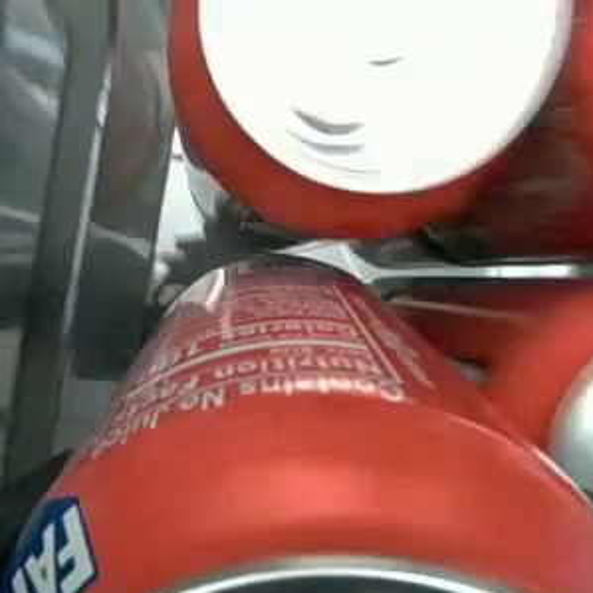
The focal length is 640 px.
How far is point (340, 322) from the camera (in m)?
0.09
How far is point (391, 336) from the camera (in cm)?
8.9
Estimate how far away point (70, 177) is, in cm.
22.4
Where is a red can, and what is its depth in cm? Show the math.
Position in the image: (348, 131)
Edges: (179, 118), (530, 118)
Apparent span = 530 - 179 = 351 px
Physical span: about 5.8 cm
Depth = focal length * physical span / apparent span = 640 * 5.8 / 351 = 10.6 cm
